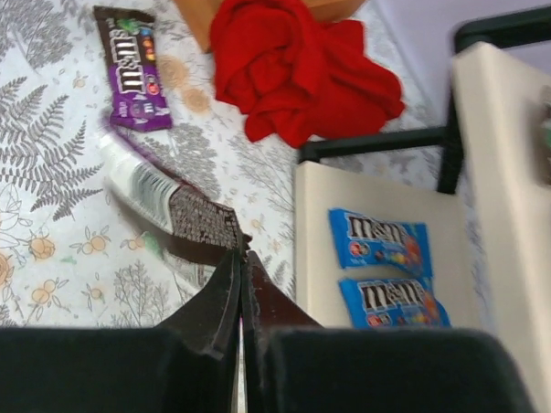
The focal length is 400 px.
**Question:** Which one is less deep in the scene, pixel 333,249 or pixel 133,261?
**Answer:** Pixel 133,261.

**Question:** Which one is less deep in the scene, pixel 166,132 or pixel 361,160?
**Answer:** Pixel 166,132.

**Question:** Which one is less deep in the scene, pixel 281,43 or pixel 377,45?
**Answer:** Pixel 281,43.

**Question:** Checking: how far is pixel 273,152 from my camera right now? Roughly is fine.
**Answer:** 45 cm.

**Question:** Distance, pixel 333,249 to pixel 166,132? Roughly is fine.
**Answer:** 21 cm.

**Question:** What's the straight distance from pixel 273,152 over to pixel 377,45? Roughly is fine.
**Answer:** 28 cm.

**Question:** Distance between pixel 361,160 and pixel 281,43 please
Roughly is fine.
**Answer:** 19 cm.

